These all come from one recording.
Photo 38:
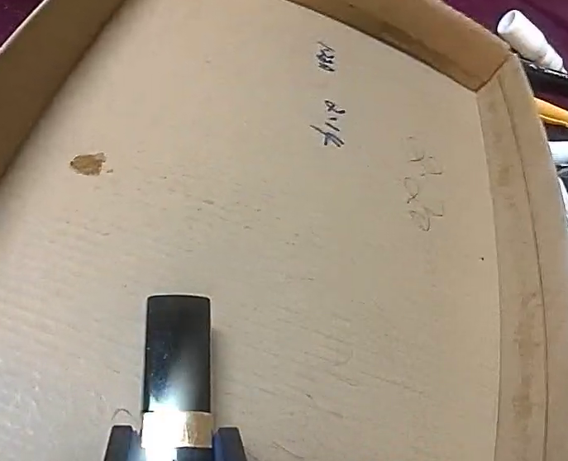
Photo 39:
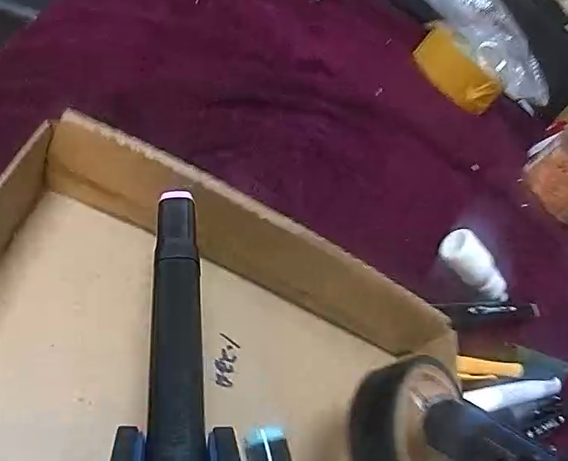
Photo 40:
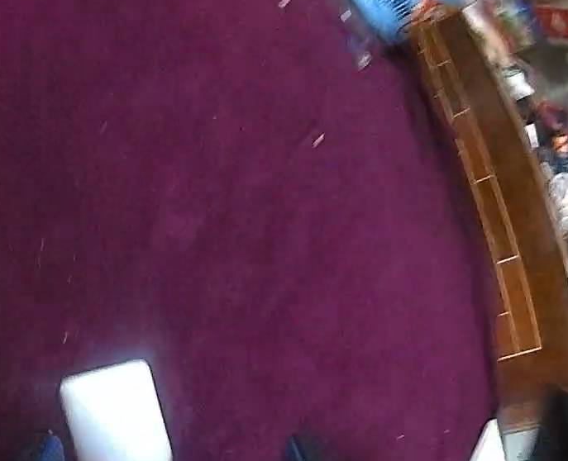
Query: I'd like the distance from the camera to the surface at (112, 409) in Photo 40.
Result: 5.3in
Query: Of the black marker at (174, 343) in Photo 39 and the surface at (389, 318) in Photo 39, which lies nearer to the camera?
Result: the black marker at (174, 343) in Photo 39
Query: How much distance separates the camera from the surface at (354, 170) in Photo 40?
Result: 14.6in
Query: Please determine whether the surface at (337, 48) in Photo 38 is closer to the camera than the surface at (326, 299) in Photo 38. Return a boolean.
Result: false
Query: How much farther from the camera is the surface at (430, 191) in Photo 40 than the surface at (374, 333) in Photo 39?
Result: 10.5in
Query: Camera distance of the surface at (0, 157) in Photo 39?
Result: 7.6in
